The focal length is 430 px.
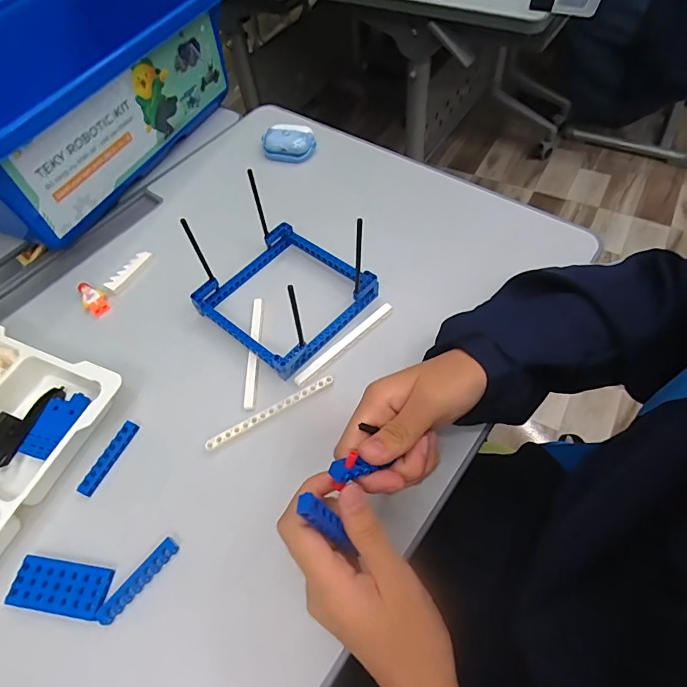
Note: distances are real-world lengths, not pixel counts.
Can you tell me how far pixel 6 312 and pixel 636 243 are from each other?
4.939 feet

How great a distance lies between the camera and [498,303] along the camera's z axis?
38.8cm

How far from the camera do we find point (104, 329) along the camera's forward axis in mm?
432

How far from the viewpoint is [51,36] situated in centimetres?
58.6

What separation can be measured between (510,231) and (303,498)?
39.1 cm

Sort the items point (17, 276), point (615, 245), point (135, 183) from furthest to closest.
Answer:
point (615, 245), point (135, 183), point (17, 276)

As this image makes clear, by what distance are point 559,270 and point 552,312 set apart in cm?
7.5

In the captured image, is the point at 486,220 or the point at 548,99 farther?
the point at 548,99

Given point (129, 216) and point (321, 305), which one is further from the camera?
point (129, 216)

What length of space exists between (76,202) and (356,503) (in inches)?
17.66

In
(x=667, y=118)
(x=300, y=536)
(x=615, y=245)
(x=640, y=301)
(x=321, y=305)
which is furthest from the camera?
(x=667, y=118)

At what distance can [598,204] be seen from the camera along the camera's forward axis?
53.38 inches

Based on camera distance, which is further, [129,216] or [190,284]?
[129,216]

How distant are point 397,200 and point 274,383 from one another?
0.913 feet

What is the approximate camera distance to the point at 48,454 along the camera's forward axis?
351mm

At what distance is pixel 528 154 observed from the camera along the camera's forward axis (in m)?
1.526

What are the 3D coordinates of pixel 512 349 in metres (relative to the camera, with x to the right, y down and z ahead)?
(0.118, 0.004, 0.301)

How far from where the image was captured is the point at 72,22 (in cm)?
58.9

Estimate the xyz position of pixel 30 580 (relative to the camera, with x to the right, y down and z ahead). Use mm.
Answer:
(-223, 169, 307)

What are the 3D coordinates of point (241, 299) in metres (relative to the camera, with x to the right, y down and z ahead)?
(-0.104, -0.044, 0.438)

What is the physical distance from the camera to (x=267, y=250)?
0.460m

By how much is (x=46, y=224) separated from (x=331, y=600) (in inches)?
17.97

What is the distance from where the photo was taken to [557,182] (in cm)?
145.4
